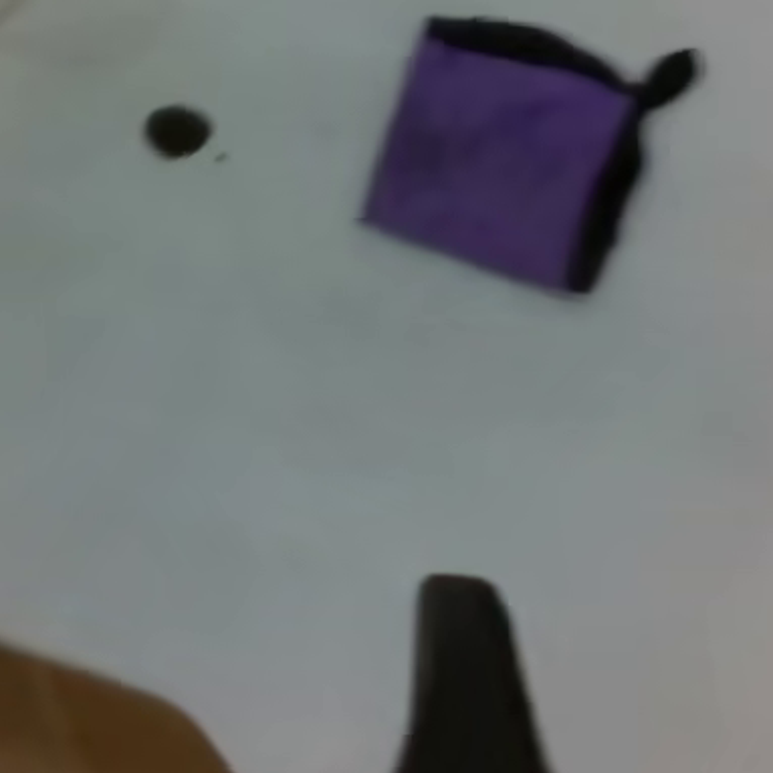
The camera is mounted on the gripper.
The rag at 509,176 has a width of 11.4 cm.
A grasp on the stain at 176,132 requires a jaw opening of about 3.3 cm.
In this image, the depth of the rag at 509,176 is roughly 55.8 cm.
